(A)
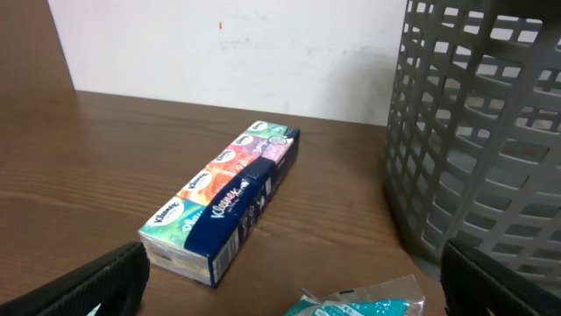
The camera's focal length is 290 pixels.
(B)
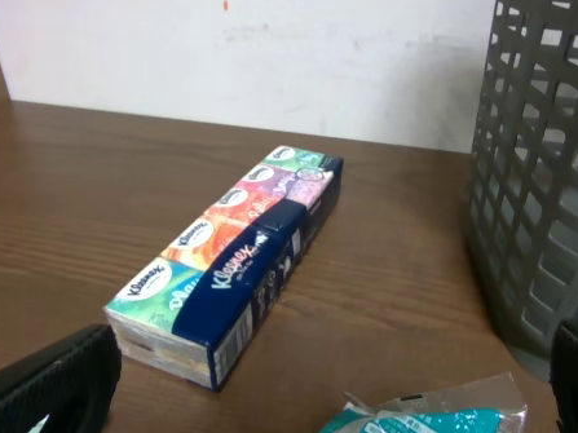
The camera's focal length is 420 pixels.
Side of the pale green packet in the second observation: right.
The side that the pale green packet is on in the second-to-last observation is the right.
